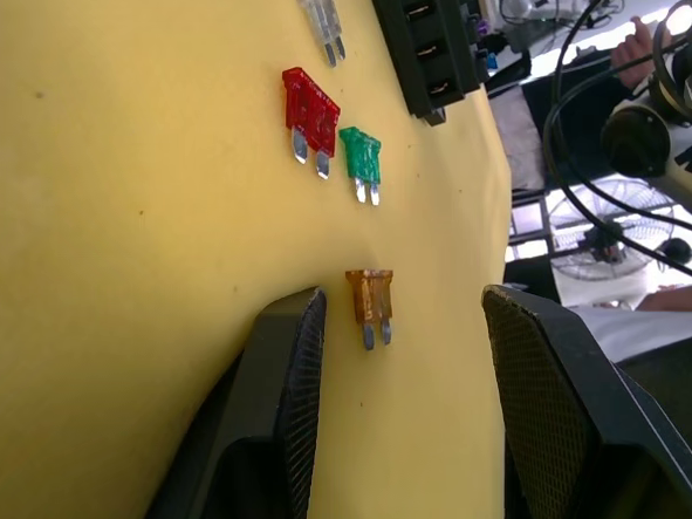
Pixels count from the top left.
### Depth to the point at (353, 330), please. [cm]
11.2 centimeters

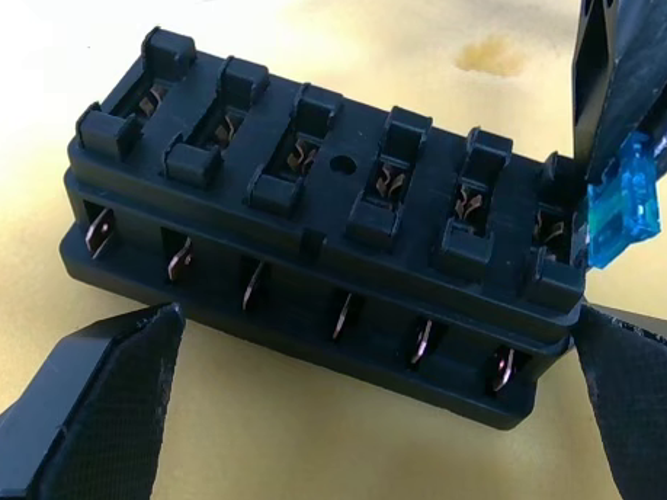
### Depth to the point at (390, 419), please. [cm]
11.2 centimeters

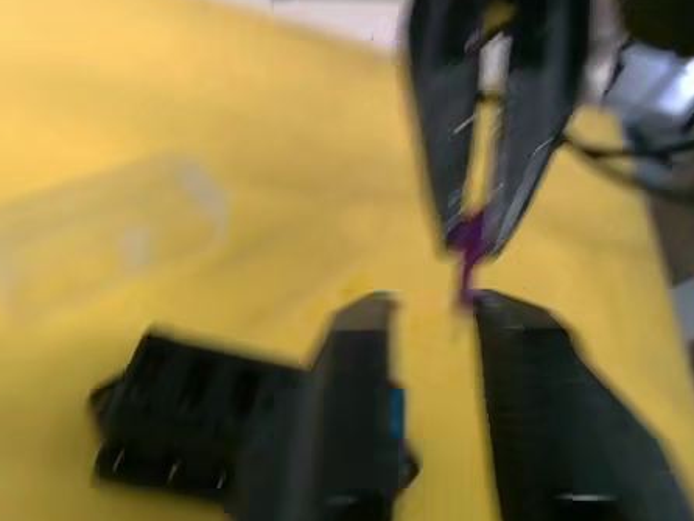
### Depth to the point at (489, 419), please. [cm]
7.7 centimeters

